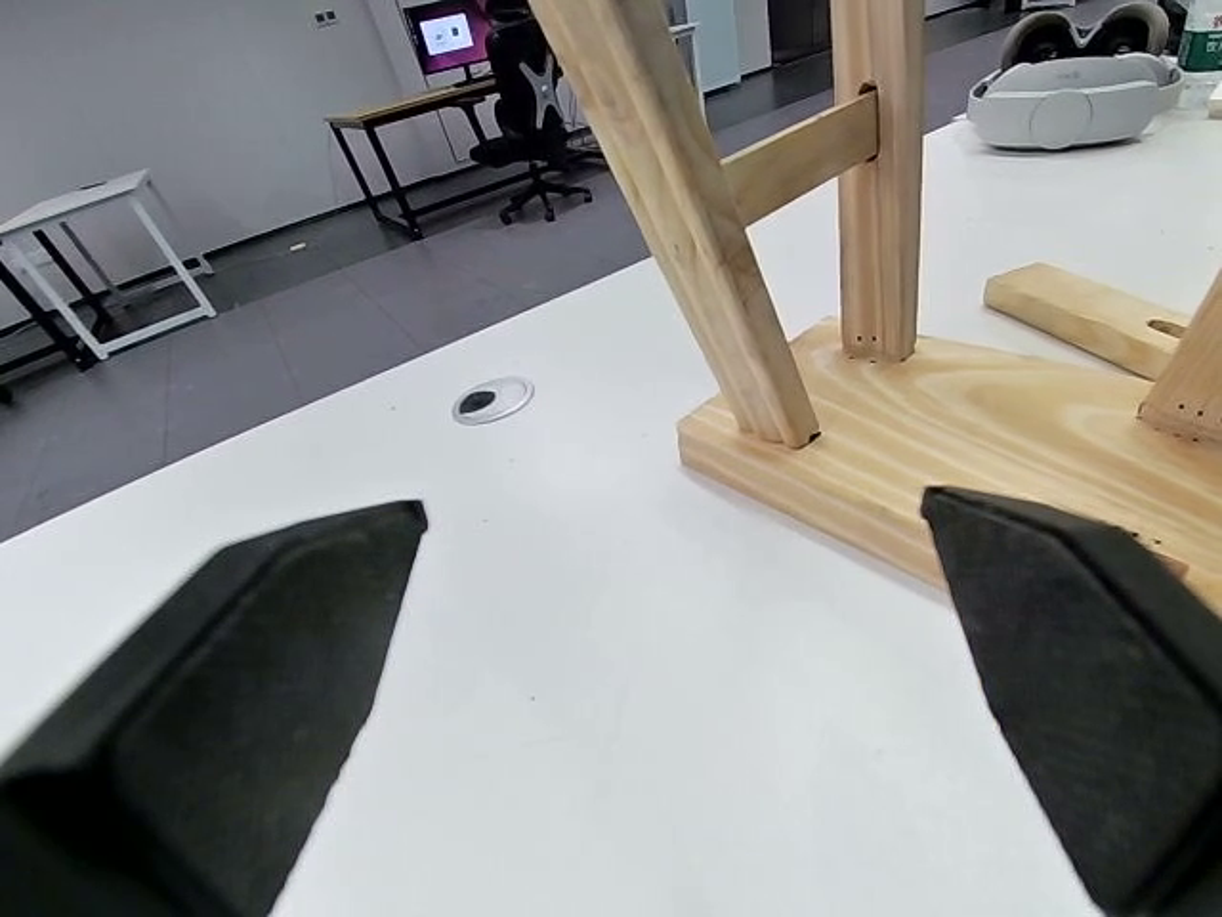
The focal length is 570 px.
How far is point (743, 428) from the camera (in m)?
0.281
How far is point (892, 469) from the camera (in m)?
0.247
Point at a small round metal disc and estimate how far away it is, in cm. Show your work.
Location: (499, 400)
Edge pixels: (452, 414), (534, 387)
Size in the image = √((534 − 452)² + (414 − 387)²) = 86 px
Physical size ≈ 6.0 cm
Distance from the camera = focal length × physical size ÷ size in the image = 570 × 6.0 ÷ 86 = 39.8 cm
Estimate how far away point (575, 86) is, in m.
0.183
